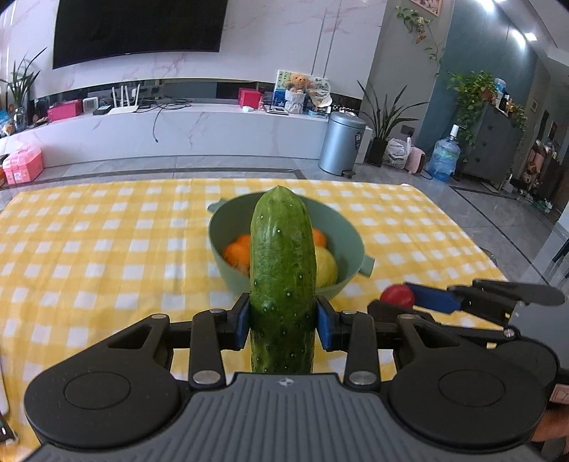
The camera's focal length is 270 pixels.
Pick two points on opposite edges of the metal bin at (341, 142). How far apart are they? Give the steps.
Physical size ≈ 24.1 cm
Opposite edges: (323, 139), (359, 148)
Size in pixels = √((359 - 323)² + (148 - 139)²) = 37 px
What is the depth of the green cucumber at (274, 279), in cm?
13.5
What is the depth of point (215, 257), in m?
0.274
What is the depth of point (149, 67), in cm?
131.7
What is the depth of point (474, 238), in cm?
148.7
